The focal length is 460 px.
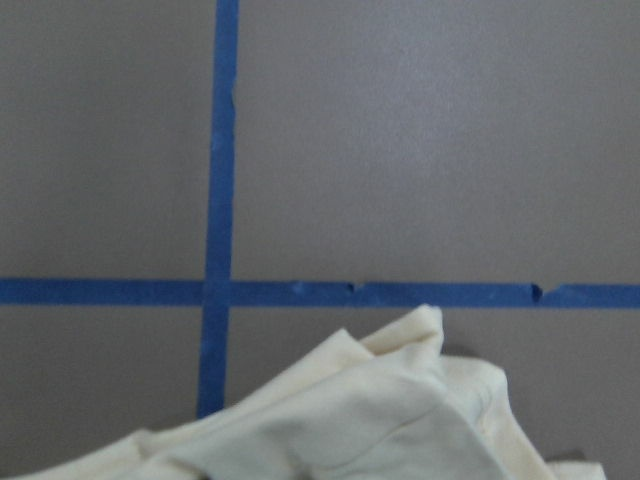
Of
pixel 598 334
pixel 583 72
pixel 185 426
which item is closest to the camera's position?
pixel 185 426

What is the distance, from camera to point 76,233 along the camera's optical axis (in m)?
0.18

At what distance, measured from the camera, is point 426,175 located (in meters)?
0.20

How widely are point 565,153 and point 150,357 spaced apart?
19.1 cm

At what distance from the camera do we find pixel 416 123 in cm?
20.1

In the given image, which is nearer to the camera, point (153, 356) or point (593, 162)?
point (153, 356)

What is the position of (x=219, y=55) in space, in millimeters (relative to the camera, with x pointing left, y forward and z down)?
(44, 202, -80)

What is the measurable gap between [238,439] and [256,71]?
147 mm

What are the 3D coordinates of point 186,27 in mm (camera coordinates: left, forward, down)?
(59, 204, -93)

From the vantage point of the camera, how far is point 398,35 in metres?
0.21

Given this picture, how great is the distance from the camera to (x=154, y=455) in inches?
6.12

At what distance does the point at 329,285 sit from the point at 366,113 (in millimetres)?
77

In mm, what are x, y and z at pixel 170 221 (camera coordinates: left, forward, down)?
(60, 183, -7)

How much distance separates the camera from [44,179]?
0.603ft

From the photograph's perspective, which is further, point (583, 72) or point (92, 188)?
point (583, 72)

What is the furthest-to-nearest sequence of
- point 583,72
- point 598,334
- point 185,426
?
point 583,72
point 598,334
point 185,426

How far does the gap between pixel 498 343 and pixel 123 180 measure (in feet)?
0.53

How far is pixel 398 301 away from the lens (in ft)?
0.60

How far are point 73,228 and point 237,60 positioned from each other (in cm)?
9.8

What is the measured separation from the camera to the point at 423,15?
0.701 feet

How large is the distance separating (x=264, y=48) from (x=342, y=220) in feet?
0.28

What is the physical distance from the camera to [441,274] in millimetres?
186

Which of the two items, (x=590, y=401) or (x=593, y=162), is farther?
(x=593, y=162)
